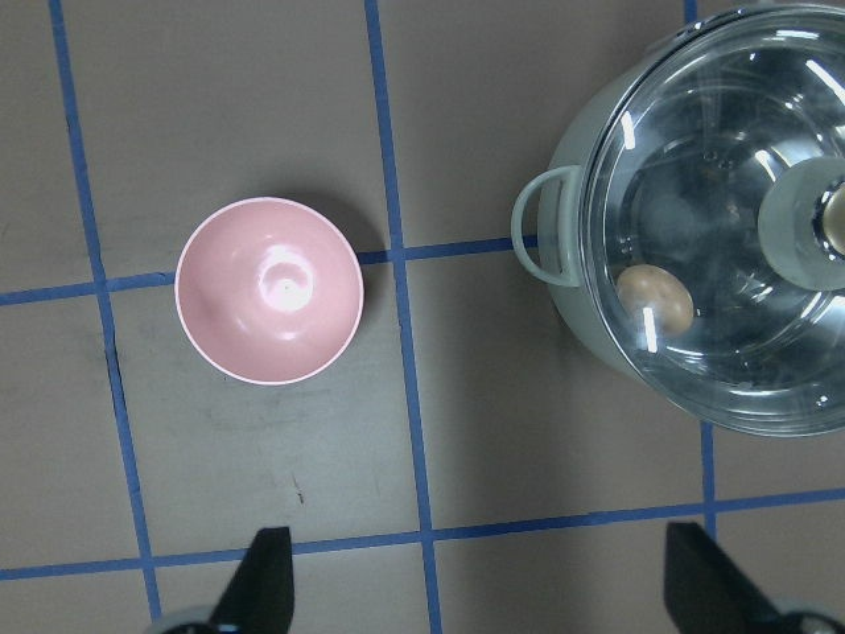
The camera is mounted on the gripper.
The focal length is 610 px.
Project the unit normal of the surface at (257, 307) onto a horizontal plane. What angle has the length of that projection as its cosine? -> Roughly 79°
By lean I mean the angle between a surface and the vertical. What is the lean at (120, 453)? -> Roughly 90°
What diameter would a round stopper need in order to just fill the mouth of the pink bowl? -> Roughly 5 inches
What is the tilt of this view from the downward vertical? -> Roughly 7°
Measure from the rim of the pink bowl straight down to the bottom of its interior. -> Roughly 2 inches
